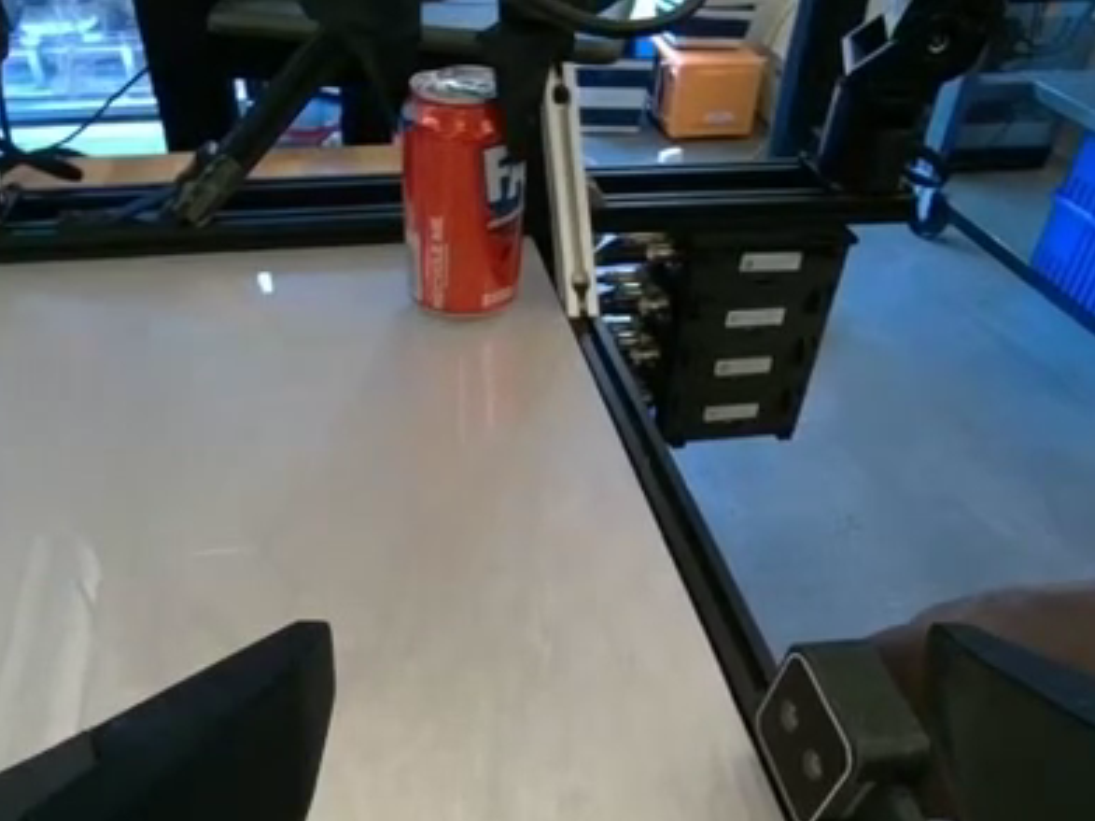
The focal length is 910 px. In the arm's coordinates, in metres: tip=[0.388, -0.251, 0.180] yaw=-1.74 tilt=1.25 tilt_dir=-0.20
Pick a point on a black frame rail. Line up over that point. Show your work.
Black frame rail: at (709, 564)
Where the gripper would land: below the picture
Gap right in the picture ≈ 0.087 m
Gap up in the picture ≈ 0.215 m
Picture right, in the arm's axes = (cos(yaw), sin(yaw)) = (cos(-1.74), sin(-1.74)) = (-0.168, -0.986)
Picture up, in the arm's axes = (-sin(yaw), cos(yaw)) = (0.986, -0.168)
Move = gap right × picture right + gap up × picture up = 0.087 × (-0.168, -0.986) + 0.215 × (0.986, -0.168) = (0.197, -0.122) m
Target = tip + move = (0.388, -0.251) + (0.197, -0.122) = (0.585, -0.373) m
Distance to move = √(0.197² + (-0.122)²) = 0.232 m
Lined up already (within 0.02 m)? 0.232 ≥ 0.02, so no
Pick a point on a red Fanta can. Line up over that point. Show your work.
Red Fanta can: at (466, 189)
Where the gripper would land: below the picture
Gap right in the picture ≈ -0.029 m
Gap up in the picture ≈ 0.406 m
Picture right, in the arm's axes = (cos(yaw), sin(yaw)) = (cos(-1.74), sin(-1.74)) = (-0.168, -0.986)
Picture up, in the arm's axes = (-sin(yaw), cos(yaw)) = (0.986, -0.168)
Move = gap right × picture right + gap up × picture up = -0.029 × (-0.168, -0.986) + 0.406 × (0.986, -0.168) = (0.405, -0.040) m
Target = tip + move = (0.388, -0.251) + (0.405, -0.040) = (0.793, -0.291) m
Distance to move = √(0.405² + (-0.040)²) = 0.407 m
Lined up already (within 0.02 m)? 0.407 ≥ 0.02, so no
